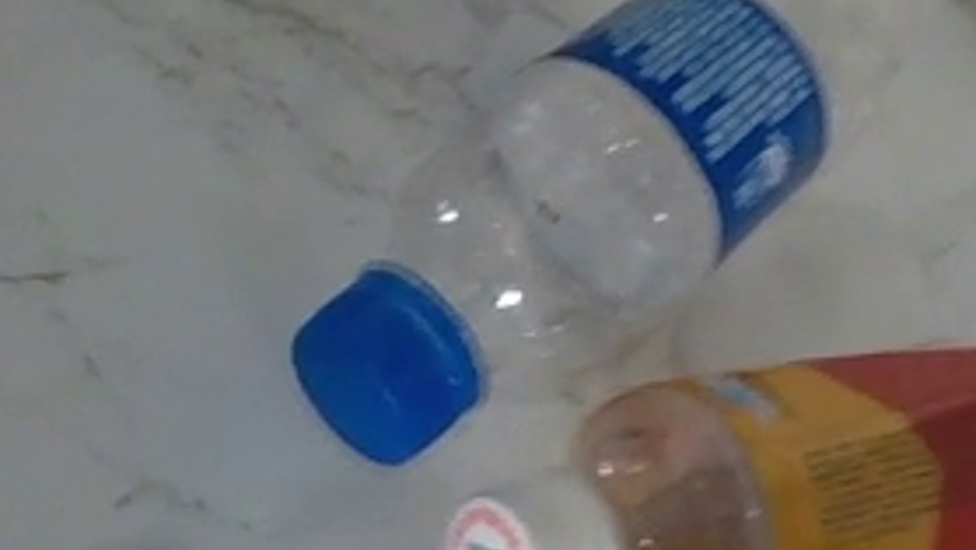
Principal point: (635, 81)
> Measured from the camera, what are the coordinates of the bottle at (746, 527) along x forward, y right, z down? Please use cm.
24.0, 2.0, 7.8
